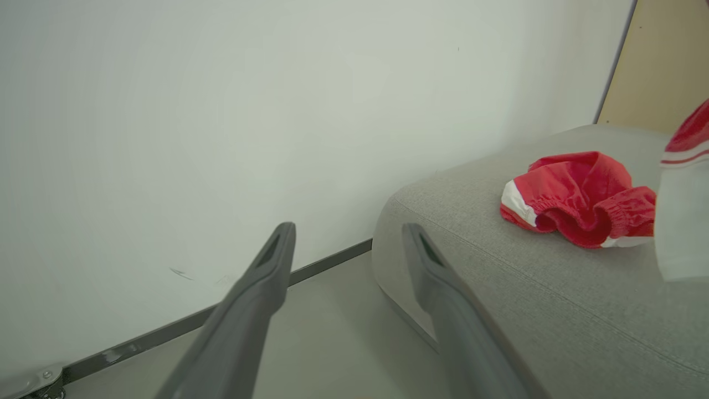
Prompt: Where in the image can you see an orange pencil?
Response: I can't tell, because I don't see any orange pencil.

